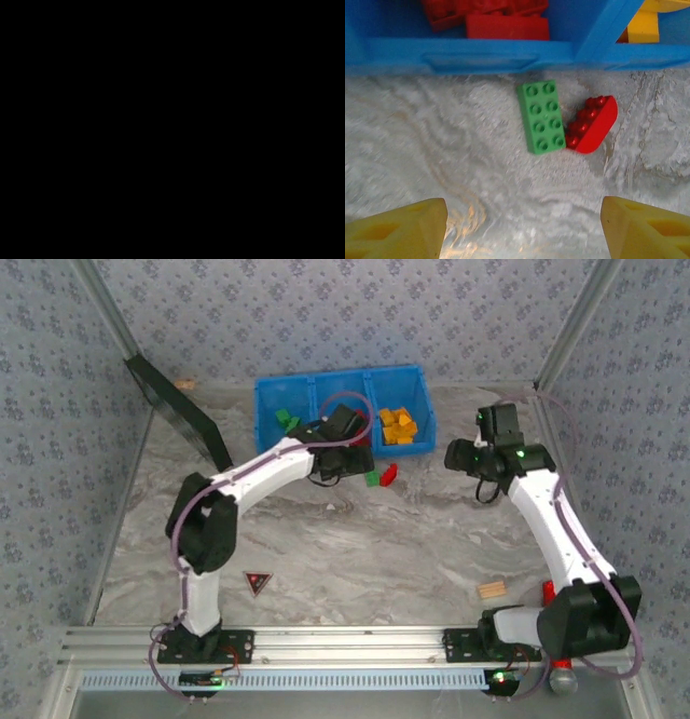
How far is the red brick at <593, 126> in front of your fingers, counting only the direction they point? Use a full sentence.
Looking down the gripper's axis, the fingertips are behind the red brick at <593, 126> by 10.4 centimeters.
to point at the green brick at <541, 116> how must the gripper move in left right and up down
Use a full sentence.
In the plane normal to the approach direction, the tool must move to align with the green brick at <541, 116> by 1.7 centimeters right and 0.1 centimeters up.
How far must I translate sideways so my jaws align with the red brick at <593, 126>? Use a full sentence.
The side offset from the fingertips to the red brick at <593, 126> works out to 6.3 centimeters right.
